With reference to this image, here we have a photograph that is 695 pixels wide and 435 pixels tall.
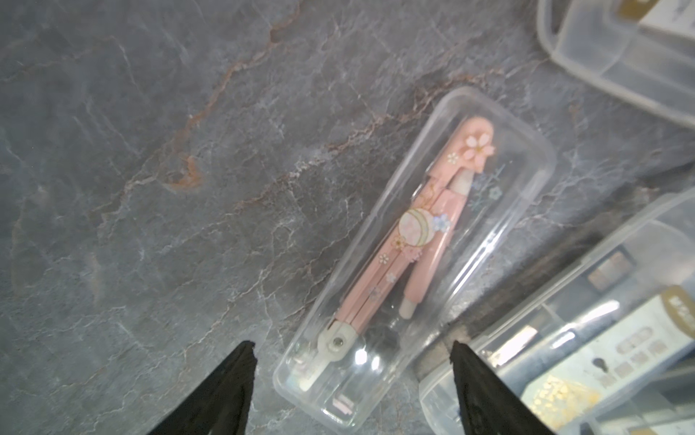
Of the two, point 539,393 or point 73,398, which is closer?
point 539,393

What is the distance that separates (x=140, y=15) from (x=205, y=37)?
0.093ft

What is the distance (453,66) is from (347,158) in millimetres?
51

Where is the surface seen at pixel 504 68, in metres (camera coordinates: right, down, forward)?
(0.056, -0.051, 0.090)

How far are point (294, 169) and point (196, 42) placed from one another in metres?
0.061

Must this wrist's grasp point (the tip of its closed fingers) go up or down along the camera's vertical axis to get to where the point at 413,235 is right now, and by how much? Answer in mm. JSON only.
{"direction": "up", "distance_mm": 42}

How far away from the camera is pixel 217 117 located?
0.104 m

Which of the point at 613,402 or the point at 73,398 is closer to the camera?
the point at 613,402

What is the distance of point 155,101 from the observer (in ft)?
0.344

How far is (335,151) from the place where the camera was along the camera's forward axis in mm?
101

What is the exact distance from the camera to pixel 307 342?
119mm

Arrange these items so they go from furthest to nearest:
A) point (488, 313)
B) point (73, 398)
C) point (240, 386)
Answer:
point (73, 398) → point (488, 313) → point (240, 386)

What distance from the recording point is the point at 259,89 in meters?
0.100

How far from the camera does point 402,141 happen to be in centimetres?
9.8

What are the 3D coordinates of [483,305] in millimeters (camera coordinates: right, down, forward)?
(57, 37, 107)

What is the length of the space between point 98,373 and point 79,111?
0.130m

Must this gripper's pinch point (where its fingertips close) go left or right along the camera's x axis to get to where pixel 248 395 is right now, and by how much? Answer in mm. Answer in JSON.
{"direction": "left", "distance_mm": 40}

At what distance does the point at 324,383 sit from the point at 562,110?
0.151 metres

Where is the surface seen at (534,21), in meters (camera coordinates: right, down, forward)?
(0.064, -0.064, 0.086)

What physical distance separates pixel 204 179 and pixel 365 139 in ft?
0.242

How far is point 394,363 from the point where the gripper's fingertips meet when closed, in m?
0.033

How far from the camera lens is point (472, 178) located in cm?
9.8

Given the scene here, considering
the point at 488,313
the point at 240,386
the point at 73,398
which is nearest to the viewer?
the point at 240,386

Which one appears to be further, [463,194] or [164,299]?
[164,299]

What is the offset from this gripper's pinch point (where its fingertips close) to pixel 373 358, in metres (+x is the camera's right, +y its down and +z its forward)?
(0.009, 0.014, 0.022)

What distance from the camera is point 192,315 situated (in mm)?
123

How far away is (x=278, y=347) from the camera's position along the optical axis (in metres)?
0.121
